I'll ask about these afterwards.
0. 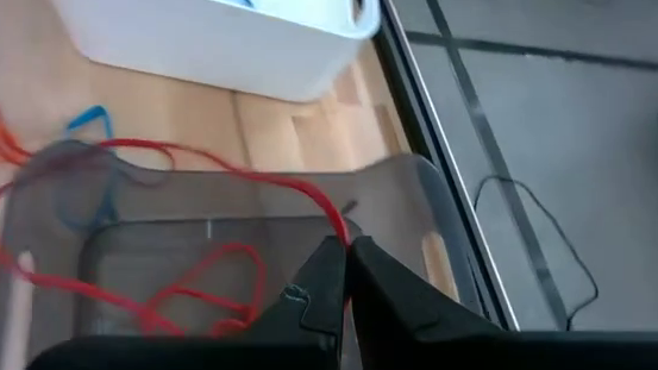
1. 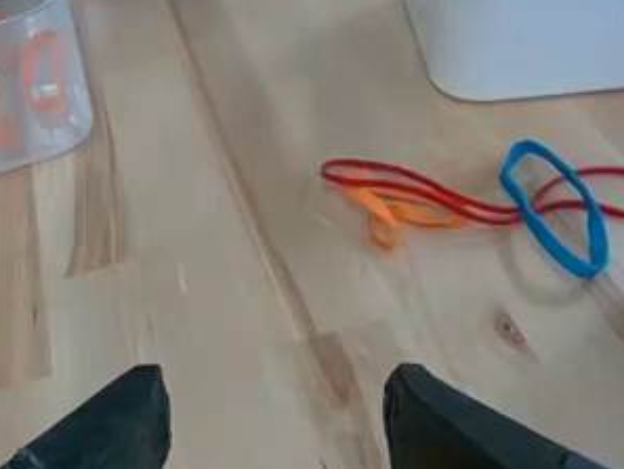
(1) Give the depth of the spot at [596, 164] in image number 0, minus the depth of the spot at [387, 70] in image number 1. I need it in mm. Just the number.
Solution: 1525
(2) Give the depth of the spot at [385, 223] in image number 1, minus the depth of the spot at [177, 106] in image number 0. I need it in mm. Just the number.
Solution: 40
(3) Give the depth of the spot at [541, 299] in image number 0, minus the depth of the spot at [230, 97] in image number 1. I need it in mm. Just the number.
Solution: 1077
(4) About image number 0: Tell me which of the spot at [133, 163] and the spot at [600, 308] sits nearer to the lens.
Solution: spot at [133, 163]
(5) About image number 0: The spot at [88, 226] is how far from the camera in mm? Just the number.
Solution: 211
